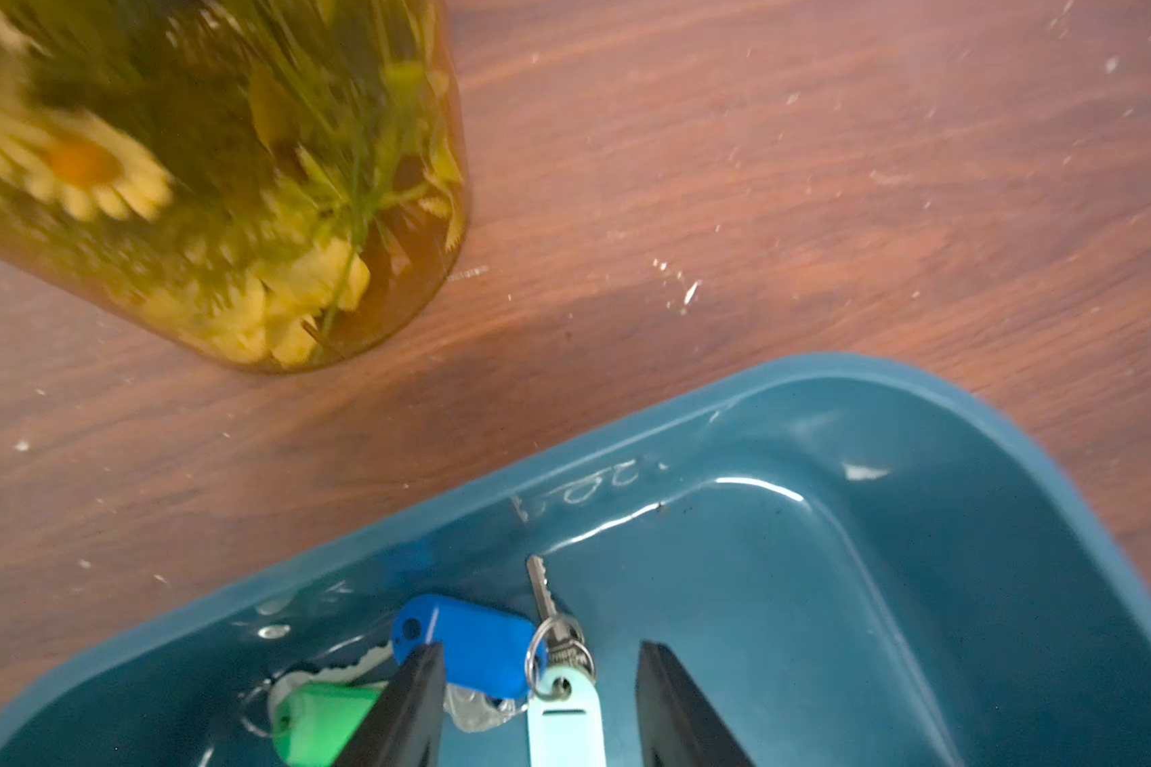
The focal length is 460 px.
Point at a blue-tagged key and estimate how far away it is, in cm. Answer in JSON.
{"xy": [486, 638], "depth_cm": 13.7}
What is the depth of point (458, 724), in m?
0.135
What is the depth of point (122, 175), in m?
0.085
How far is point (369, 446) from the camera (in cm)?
16.4
